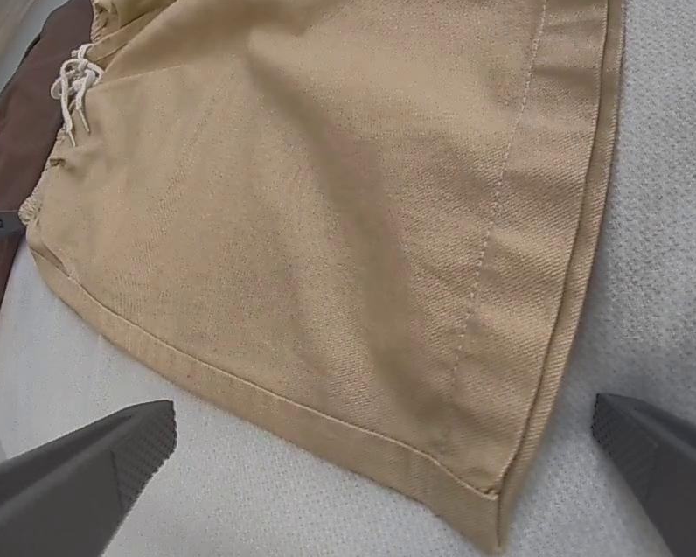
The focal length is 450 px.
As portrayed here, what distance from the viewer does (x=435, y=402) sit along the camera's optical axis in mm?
101

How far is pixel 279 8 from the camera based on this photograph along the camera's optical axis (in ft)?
0.57

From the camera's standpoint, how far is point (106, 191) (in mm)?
243

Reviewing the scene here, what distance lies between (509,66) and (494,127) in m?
0.02

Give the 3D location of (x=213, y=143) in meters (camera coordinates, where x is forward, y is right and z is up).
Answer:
(0.180, -0.057, 0.054)

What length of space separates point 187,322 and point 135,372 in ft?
0.17

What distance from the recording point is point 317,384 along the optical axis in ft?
0.41

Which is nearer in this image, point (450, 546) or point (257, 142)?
point (450, 546)

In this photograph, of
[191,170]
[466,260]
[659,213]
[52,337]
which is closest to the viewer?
[659,213]

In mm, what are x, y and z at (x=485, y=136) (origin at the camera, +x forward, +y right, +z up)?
(107, 35, 35)

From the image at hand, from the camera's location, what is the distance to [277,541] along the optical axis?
122mm

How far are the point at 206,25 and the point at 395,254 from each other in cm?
18.1

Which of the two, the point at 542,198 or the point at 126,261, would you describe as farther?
the point at 126,261

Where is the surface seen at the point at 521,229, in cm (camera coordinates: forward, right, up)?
(9.6, 3.8, 1.0)

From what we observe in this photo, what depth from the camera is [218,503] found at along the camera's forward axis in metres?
0.14

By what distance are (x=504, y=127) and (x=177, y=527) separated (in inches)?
6.64

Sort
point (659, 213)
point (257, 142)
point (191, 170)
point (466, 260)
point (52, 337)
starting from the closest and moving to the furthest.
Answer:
point (659, 213) < point (466, 260) < point (257, 142) < point (191, 170) < point (52, 337)

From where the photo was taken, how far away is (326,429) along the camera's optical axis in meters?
0.12

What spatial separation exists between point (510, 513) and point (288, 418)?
66 mm

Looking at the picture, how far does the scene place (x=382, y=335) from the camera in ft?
0.38

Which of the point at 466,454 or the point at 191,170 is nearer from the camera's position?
the point at 466,454

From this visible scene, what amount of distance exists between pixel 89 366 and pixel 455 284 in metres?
0.21

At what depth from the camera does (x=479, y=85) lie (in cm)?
11.2
